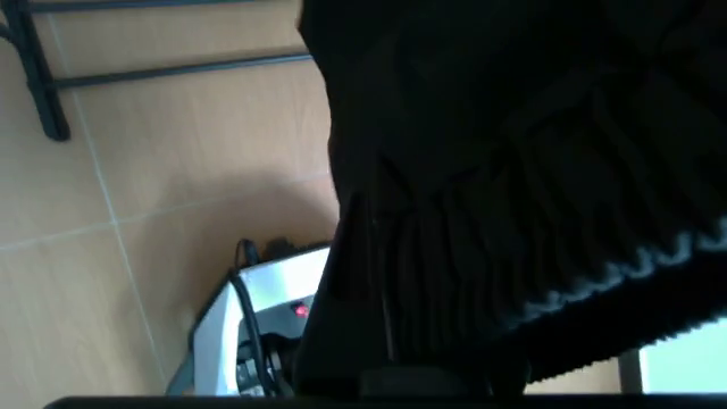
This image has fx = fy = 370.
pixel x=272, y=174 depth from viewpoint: 1042 millimetres
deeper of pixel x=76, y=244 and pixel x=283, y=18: Pixel x=283, y=18
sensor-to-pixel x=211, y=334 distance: 769 millimetres
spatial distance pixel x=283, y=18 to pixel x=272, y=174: 428 millimetres
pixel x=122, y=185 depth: 914 millimetres
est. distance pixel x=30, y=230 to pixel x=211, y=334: 503 millimetres
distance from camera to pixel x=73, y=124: 872 millimetres
